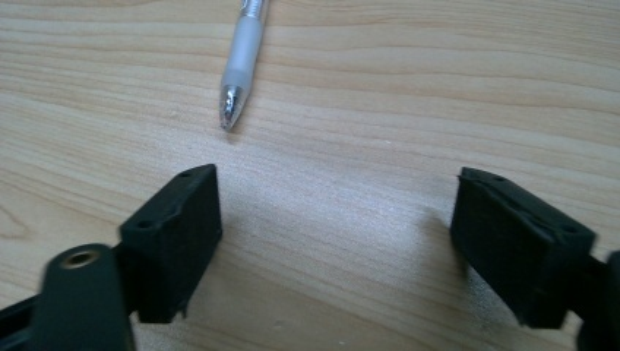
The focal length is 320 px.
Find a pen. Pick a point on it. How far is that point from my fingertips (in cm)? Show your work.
Where the fingertips would meet: pixel (334, 193), depth: about 11.2 cm
Pen: pixel (244, 51), depth: about 12.7 cm
Ahead = object depth - fingertip depth = 12.7 - 11.2 = 1.5 cm
Right of the fingertips: about -3.5 cm
Down from the fingertips: about -5.6 cm
Total distance = sqrt(ahead^2 + right^2 + down^2) = sqrt(1.5^2 + (-3.5)^2 + (-5.6)^2) = 6.8 cm
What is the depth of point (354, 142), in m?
0.118
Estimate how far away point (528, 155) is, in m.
0.116
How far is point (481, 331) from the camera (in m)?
0.089
